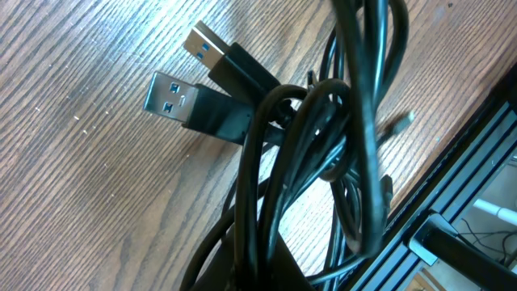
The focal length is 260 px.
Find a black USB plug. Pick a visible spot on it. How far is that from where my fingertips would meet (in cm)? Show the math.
Where the fingertips would meet: pixel (256, 238), depth ≈ 9.5 cm
Black USB plug: pixel (237, 73), depth ≈ 8.3 cm
Forward = object depth - fingertip depth = 8.3 - 9.5 = -1.2 cm
Right of the fingertips ≈ -0.6 cm
Down from the fingertips ≈ -5.7 cm
Distance = √(forward² + right² + down²) = √((-1.2)² + (-0.6)² + (-5.7)²) = 5.9 cm
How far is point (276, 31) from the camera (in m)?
0.201
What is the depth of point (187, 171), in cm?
20.9
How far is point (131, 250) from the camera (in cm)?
21.2
